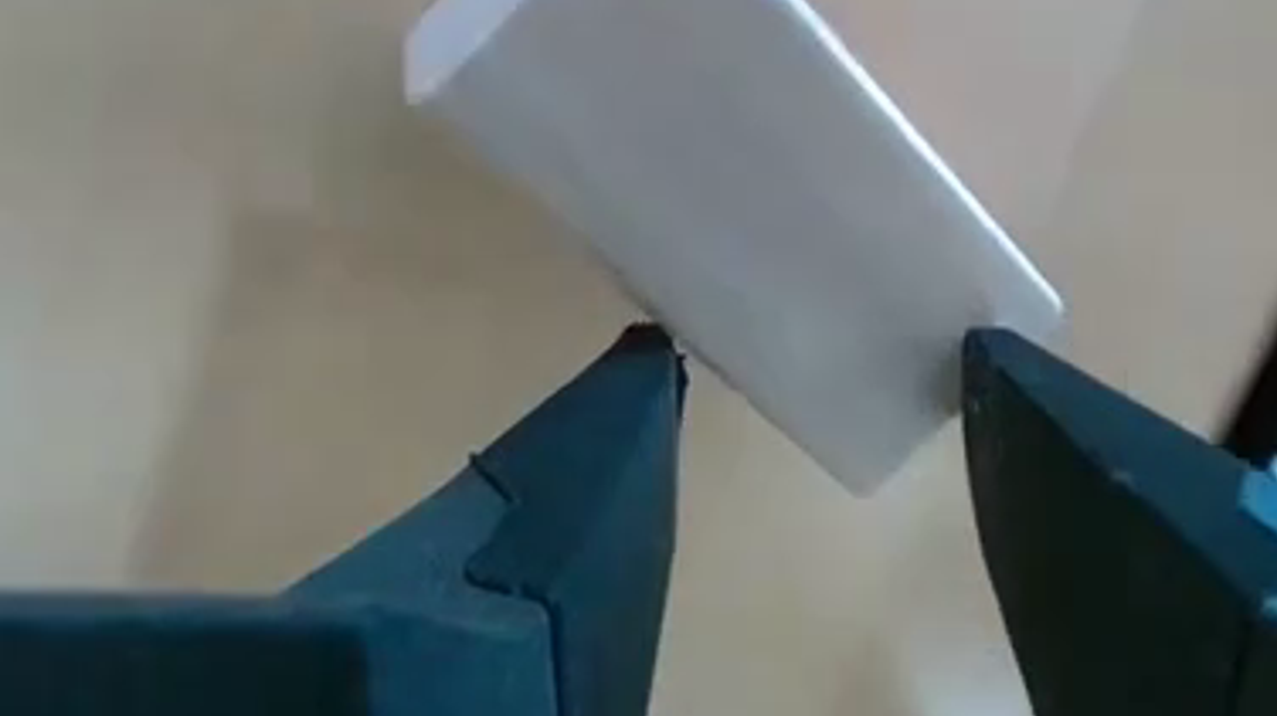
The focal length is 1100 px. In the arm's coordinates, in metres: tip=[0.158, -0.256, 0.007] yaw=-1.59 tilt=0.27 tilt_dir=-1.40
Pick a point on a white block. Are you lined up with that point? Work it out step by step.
White block: pixel (728, 205)
Going straight down, the gripper lands at: (804, 391)
Error right in the image ≈ -0.011 m
Error up in the image ≈ 0.024 m
Image right, in the arm's axes = (cos(yaw), sin(yaw)) = (cos(-1.59), sin(-1.59)) = (-0.019, -1.000)
Image up, in the arm's axes = (-sin(yaw), cos(yaw)) = (1.000, -0.019)
Move = error right × image right + error up × image up = -0.011 × (-0.019, -1.000) + 0.024 × (1.000, -0.019) = (0.024, 0.011) m
Goal = tip + move = (0.158, -0.256) + (0.024, 0.011) = (0.182, -0.245) m
Length of the move = √(0.024² + 0.011²) = 0.026 m
Lined up (within 0.02 m)? 0.026 ≥ 0.02, so no
